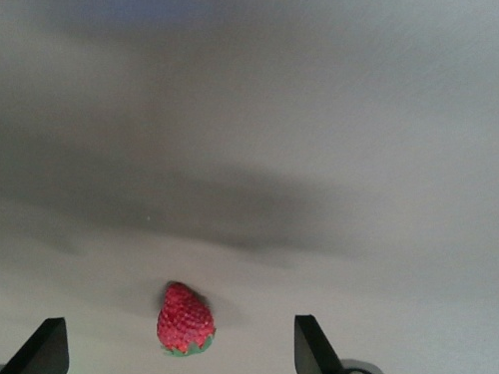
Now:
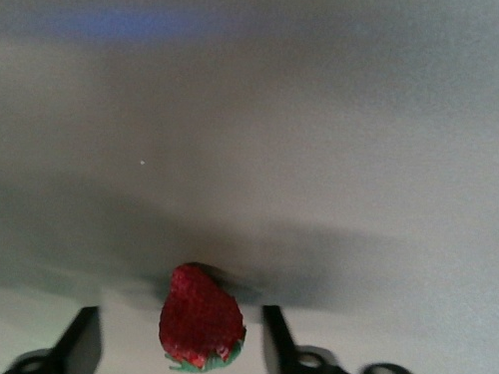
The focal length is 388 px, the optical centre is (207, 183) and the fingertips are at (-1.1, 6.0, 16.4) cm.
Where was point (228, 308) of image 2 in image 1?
[205, 312]
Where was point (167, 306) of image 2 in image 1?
[163, 312]
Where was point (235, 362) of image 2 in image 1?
[208, 349]
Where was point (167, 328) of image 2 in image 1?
[162, 327]
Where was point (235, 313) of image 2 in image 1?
[208, 317]
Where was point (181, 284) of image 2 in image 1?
[172, 297]
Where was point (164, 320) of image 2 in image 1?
[161, 321]
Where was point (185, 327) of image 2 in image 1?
[174, 327]
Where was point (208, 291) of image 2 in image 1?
[191, 302]
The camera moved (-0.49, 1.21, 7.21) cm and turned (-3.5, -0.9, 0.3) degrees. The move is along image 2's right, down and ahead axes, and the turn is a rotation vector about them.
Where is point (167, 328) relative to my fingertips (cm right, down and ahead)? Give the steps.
Same point in image 1: (162, 327)
Lens distortion: small
With the camera's turn undone = (162, 327) rotated by (3.5, 0.9, -0.3) degrees = (170, 301)
Shift in y = 301 - 328 = -27 px
Pixels from centre = 301 - 183 = 118 px
Depth = (focal length * move down - pixels from centre * move ahead) / shift = (388 * 1.21 - 118 * 7.21) / (-27) = (469.48 - 850.78) / (-27) = -381.3 / (-27) = 14.1 cm
Right of the camera = (x - centre x) * depth / focal length = (167 - 207) * 14.1 / 388 = -1.5 cm
Down from the camera = (y - centre y) * depth / focal length = (328 - 183) * 14.1 / 388 = 5.3 cm
From the fingertips = (right, down, depth) - fingertips = (-1.5, 5.3, 14.1) - (-1.1, 6.0, 16.4) = (-0.4, -0.7, -2.3) cm
Would the fingertips close on that exact spot? yes
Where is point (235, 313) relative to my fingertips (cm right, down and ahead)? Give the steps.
Same point in image 1: (208, 317)
Lens distortion: small
With the camera's turn undone = (208, 317) rotated by (3.5, 0.9, -0.3) degrees = (215, 291)
Shift in y = 291 - 313 = -22 px
Pixels from centre = 291 - 183 = 108 px
Depth = (focal length * move down - pixels from centre * move ahead) / shift = (388 * 1.21 - 108 * 7.21) / (-22) = (469.48 - 778.68) / (-22) = -309.2 / (-22) = 14.1 cm
Right of the camera = (x - centre x) * depth / focal length = (235 - 207) * 14.1 / 388 = 1.0 cm
Down from the camera = (y - centre y) * depth / focal length = (313 - 183) * 14.1 / 388 = 4.7 cm
From the fingertips = (right, down, depth) - fingertips = (1.0, 4.7, 14.1) - (-1.1, 6.0, 16.4) = (2.1, -1.3, -2.3) cm
Would the fingertips close on that exact spot? maybe
